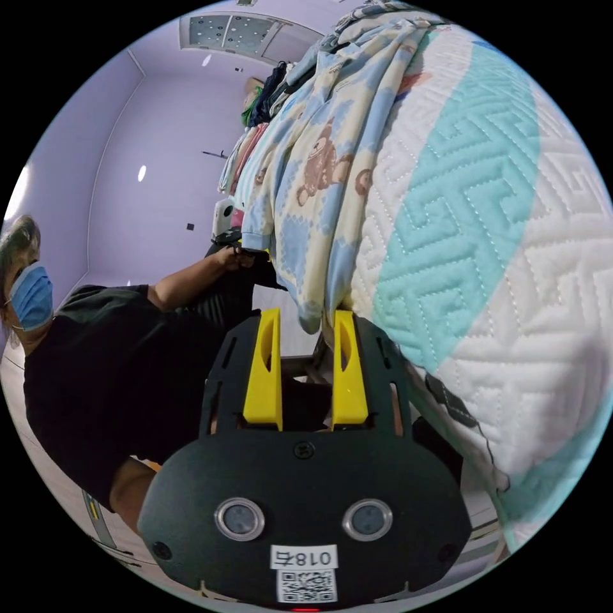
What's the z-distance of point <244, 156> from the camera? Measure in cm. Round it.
55

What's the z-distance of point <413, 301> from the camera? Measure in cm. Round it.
8

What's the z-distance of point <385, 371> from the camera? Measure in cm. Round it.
8

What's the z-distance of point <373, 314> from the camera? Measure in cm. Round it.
12

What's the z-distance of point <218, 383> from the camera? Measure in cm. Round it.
7

